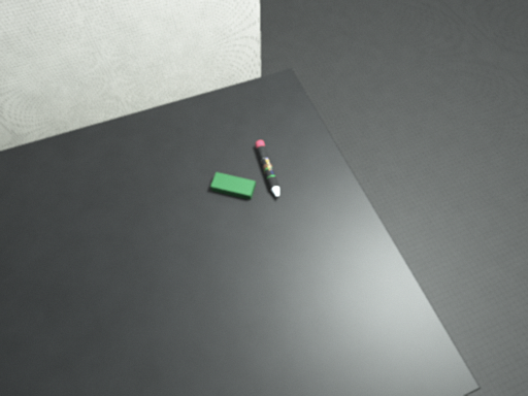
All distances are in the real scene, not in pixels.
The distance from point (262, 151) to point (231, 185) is 10.2 centimeters.
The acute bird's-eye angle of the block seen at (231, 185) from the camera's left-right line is 15°.
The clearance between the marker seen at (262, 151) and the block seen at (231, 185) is 2.5 centimeters.
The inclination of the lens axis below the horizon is 62°.
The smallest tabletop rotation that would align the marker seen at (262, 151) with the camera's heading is 15°.
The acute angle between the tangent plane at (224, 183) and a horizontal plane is 1°.
